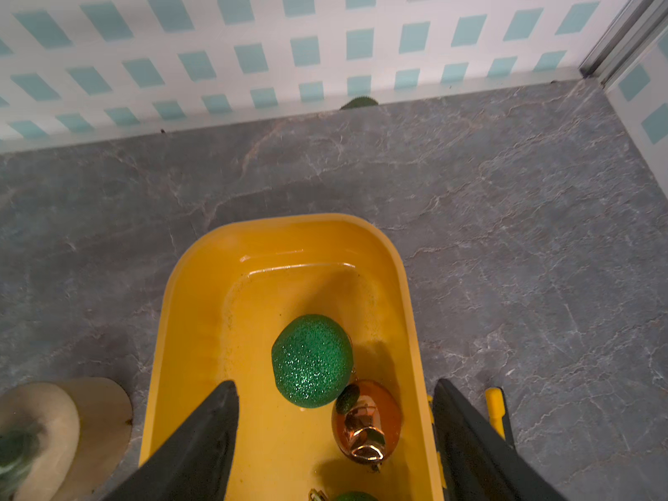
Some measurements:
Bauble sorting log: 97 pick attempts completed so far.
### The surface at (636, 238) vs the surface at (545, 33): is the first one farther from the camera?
No

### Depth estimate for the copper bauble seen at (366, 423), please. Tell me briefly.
Around 18.3 centimeters.

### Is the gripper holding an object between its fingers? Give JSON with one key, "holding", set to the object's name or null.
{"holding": null}

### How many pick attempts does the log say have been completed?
97 pick attempts

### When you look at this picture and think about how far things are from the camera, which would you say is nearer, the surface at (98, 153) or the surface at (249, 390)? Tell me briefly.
Closer: the surface at (249, 390)

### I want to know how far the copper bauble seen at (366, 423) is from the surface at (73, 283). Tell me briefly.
Close to 29.1 centimeters.

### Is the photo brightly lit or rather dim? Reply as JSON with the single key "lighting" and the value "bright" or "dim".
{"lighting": "dim"}

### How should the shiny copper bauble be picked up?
Grip it gently around its round body, as it may be fragile and could roll or slip.

